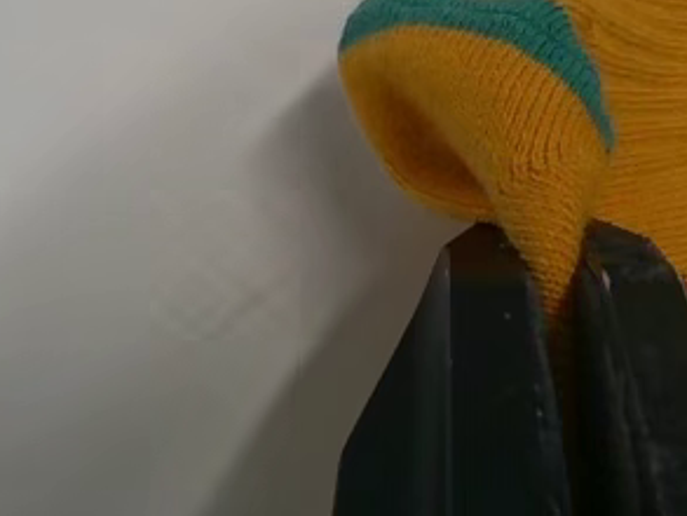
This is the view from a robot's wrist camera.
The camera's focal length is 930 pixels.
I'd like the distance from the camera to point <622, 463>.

63 mm

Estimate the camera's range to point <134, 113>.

129 mm

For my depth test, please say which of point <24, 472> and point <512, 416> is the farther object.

point <24, 472>

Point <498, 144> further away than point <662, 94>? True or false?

false

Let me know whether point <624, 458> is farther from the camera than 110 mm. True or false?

false

